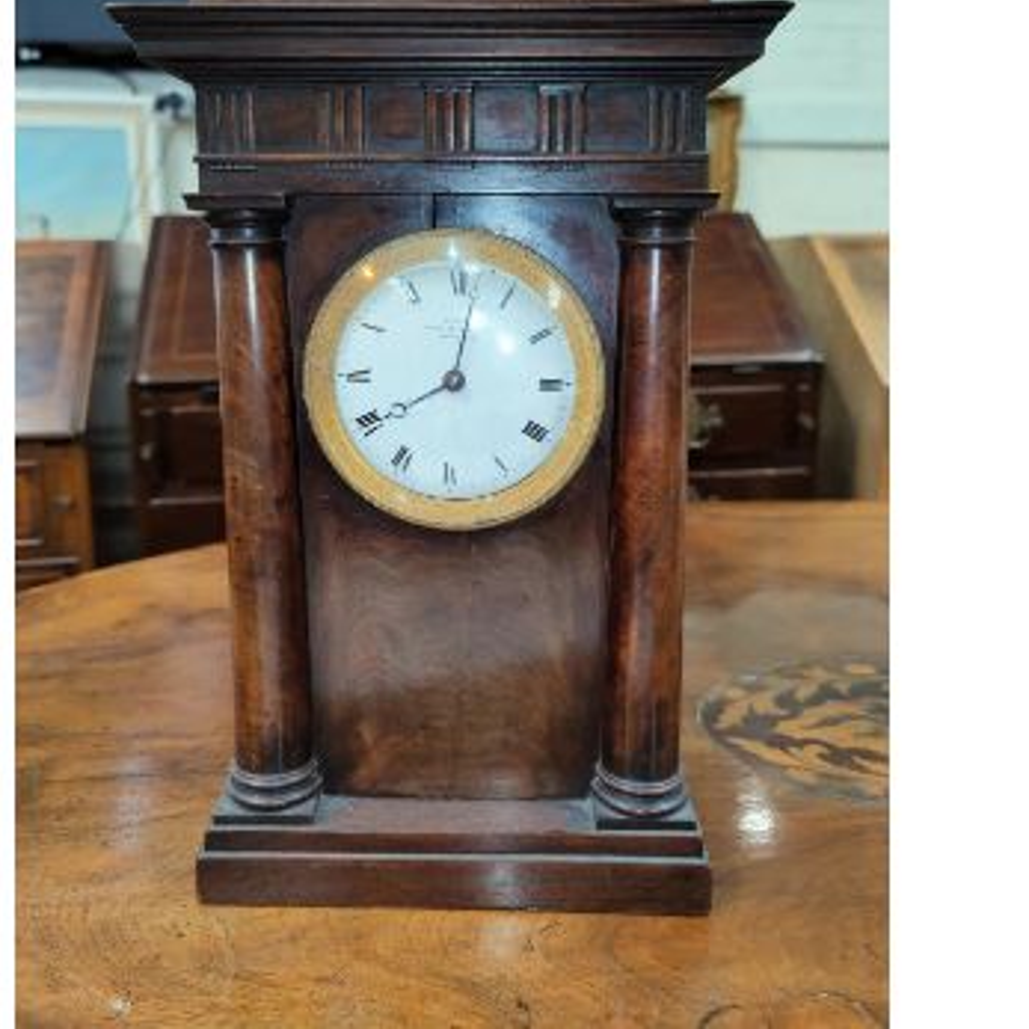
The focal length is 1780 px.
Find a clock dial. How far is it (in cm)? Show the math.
Position in the image: (455, 378)
Endpoints: (345, 274), (564, 481)
Apparent size = sqrt((564 - 345)^2 + (481 - 274)^2) = 301 px
Physical size ≈ 13.9 cm
Distance = focal length * physical size / apparent size = 1780 * 13.9 / 301 = 82.2 cm
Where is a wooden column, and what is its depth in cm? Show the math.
Position in the image: (647, 520)
Endpoints: (636, 816), (659, 206)
Apparent size = sqrt((659 - 636)^2 + (816 - 206)^2) = 610 px
Physical size ≈ 28.2 cm
Distance = focal length * physical size / apparent size = 1780 * 28.2 / 610 = 82.3 cm
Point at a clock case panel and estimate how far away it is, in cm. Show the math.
Position in the image: (458, 600)
Endpoints: (452, 197), (458, 796)
Apparent size = sqrt((458 - 452)^2 + (796 - 197)^2) = 599 px
Physical size ≈ 28.9 cm
Distance = focal length * physical size / apparent size = 1780 * 28.9 / 599 = 85.9 cm
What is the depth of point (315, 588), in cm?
85.8
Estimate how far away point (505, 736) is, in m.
0.868
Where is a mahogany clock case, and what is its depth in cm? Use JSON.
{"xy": [407, 618], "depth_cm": 85.9}
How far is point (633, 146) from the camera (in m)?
0.802
